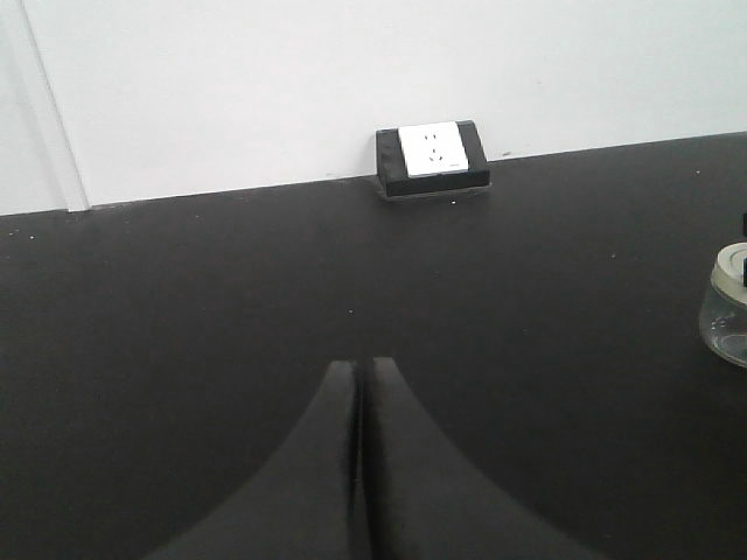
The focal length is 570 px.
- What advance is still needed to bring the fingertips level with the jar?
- 29.3 centimeters
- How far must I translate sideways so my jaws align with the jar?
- 28.6 centimeters to the right
